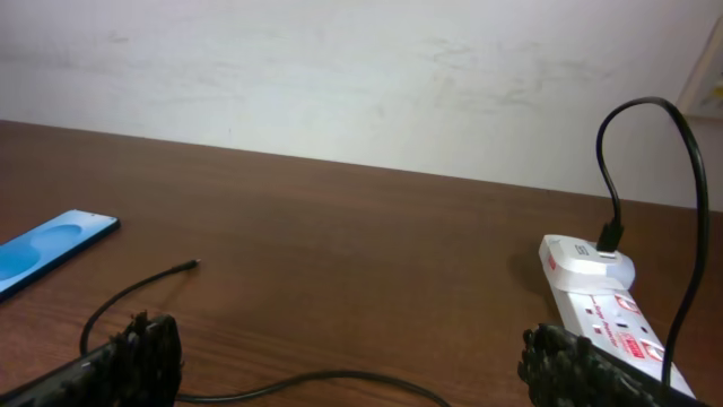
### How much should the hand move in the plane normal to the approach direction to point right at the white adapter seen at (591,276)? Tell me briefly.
You'd move 20.6 cm right and 12.3 cm down.

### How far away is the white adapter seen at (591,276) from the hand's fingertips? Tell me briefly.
About 31.0 cm straight-line.

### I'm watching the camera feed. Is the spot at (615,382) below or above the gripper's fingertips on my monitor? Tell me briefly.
The spot at (615,382) appears below the gripper's fingertips in the shot.

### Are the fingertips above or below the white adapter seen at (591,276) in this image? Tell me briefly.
The fingertips appear below the white adapter seen at (591,276) in the image.

